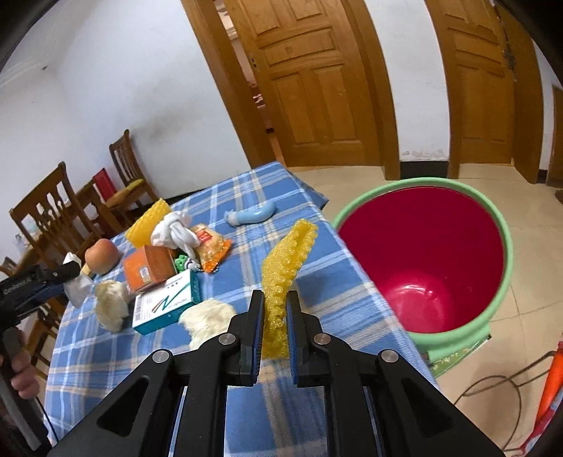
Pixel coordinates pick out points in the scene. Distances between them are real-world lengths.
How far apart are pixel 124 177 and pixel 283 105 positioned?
62.44 inches

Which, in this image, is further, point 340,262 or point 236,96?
point 236,96

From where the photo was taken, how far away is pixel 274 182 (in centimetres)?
37.2

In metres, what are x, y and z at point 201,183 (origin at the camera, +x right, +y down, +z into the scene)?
(-0.614, -0.471, 1.671)

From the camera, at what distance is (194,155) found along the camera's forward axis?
1.489 metres

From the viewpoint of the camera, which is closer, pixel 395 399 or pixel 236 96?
pixel 395 399

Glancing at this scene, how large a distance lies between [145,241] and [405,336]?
312mm

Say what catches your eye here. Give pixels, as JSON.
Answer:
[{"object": "yellow foam net", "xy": [282, 274]}]

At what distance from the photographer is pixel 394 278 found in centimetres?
40.1

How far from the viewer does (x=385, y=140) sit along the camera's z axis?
106.1 centimetres

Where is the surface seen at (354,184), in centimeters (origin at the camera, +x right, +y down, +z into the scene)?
(50.5, -36.4, 131.0)

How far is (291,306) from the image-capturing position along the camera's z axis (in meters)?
0.100

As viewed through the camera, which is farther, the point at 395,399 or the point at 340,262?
the point at 340,262

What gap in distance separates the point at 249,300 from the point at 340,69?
4.759ft

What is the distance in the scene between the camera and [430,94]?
0.757 m

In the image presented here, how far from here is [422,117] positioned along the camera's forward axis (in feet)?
2.872

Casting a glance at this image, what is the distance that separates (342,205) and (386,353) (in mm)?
1214

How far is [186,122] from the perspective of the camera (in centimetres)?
129.1
